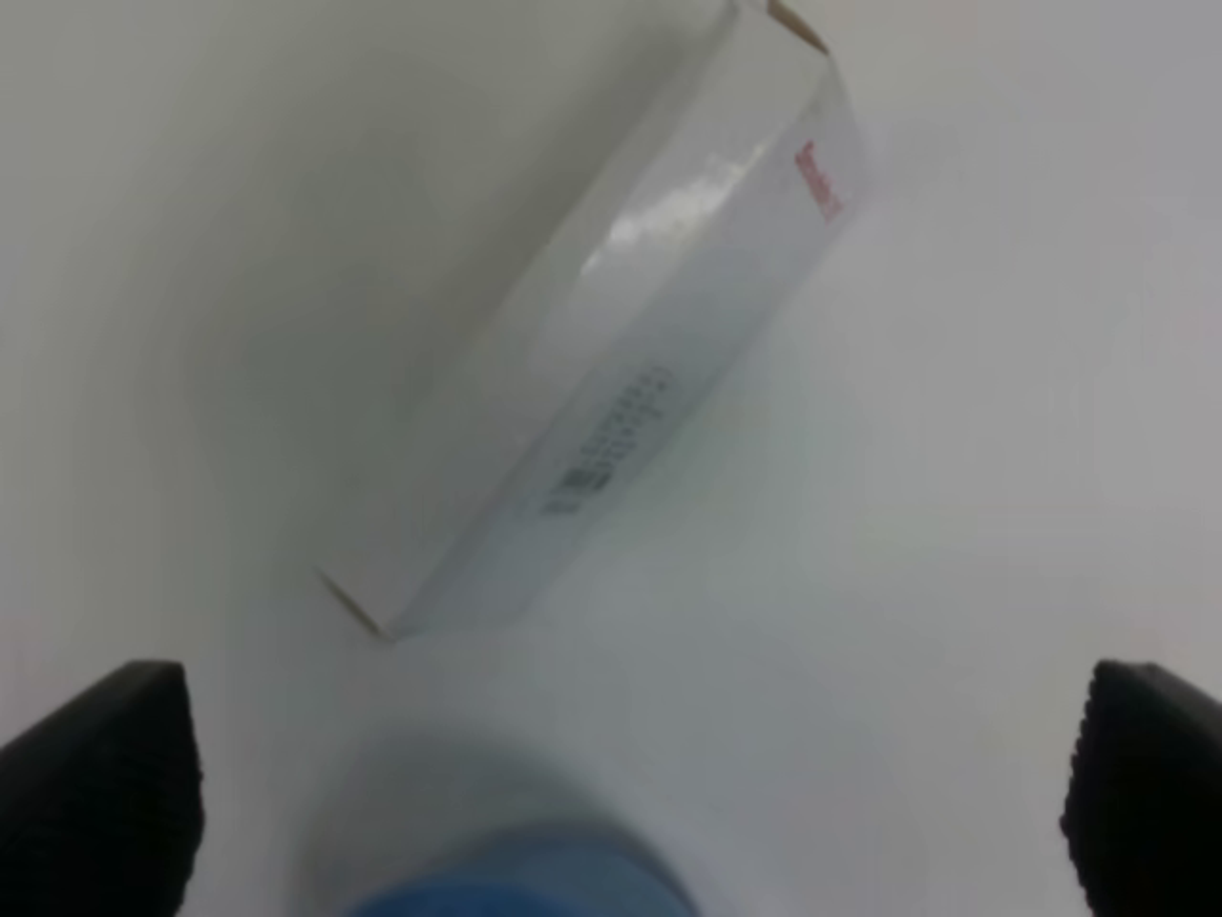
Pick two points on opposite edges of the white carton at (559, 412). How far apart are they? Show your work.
Physical span ≈ 14.4 cm
Edges: (389, 637), (831, 56)
Span in the image = √((831 - 389)² + (637 - 56)²) = 730 px
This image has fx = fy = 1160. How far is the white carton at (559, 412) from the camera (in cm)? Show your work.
Depth = focal length × physical span / span in the image = 1160 × 14.4 / 730 = 22.9 cm
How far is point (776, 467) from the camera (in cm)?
29.9
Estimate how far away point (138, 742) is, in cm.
10.4
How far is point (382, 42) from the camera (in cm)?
33.0
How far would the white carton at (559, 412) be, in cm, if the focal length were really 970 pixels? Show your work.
Depth = focal length × physical span / span in the image = 970 × 14.4 / 730 = 19.1 cm
